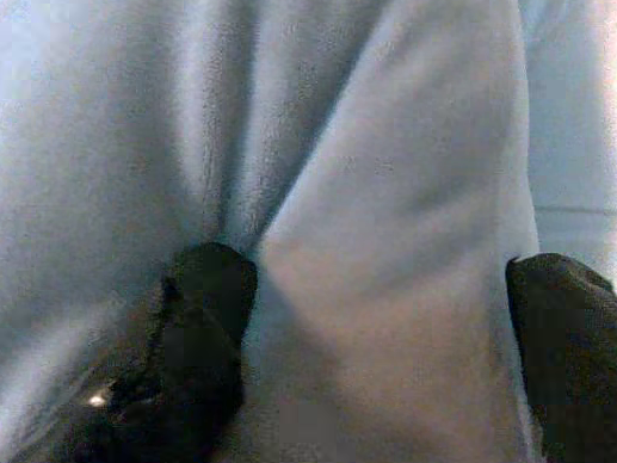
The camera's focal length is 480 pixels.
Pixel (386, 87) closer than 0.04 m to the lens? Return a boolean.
False
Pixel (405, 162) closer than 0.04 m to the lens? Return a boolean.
False
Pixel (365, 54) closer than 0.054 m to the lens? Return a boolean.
False
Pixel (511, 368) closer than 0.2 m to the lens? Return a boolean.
True
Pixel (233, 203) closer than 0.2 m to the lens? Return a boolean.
True
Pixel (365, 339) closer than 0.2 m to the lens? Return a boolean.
True
